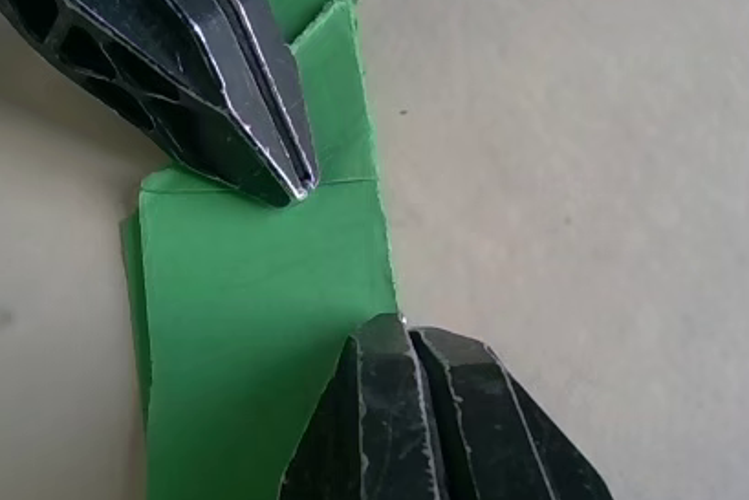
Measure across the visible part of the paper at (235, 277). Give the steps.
Real size ≈ 3.9 cm
Edges: (129, 283), (390, 270)
Apparent size = √((390 − 129)² + (283 − 270)²) = 261 px
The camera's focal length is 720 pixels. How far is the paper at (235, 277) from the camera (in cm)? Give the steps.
Distance from the camera = focal length × real size ÷ apparent size = 720 × 3.9 ÷ 261 = 10.8 cm
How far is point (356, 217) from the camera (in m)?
0.114
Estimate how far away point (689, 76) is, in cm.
13.4
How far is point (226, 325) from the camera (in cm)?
10.3
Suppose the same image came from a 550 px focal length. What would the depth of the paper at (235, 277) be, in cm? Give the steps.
Distance from the camera = focal length × real size ÷ apparent size = 550 × 3.9 ÷ 261 = 8.2 cm
